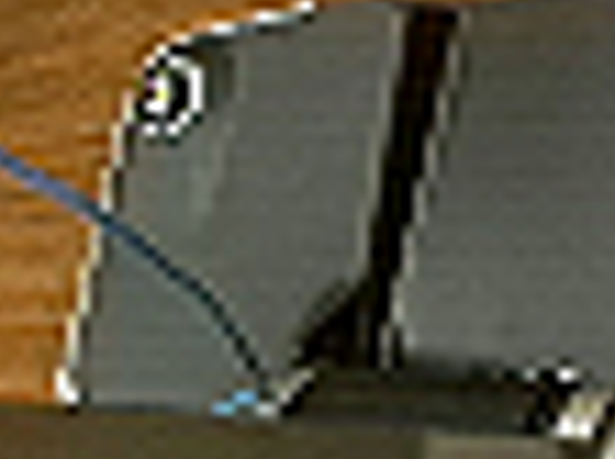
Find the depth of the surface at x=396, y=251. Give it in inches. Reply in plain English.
The surface at x=396, y=251 appears at a camera distance of 23.0 inches.
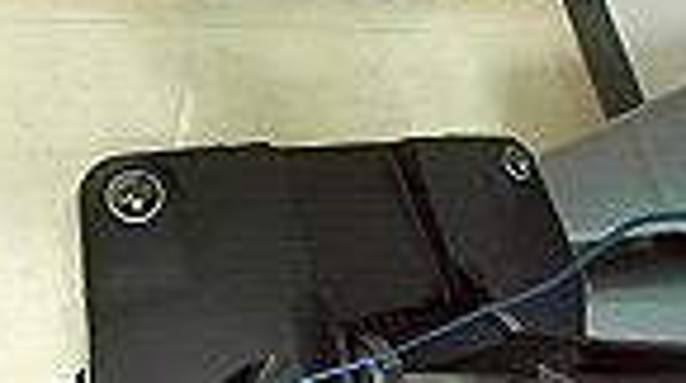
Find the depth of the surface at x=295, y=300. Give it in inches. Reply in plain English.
The surface at x=295, y=300 appears at a camera distance of 18.0 inches.
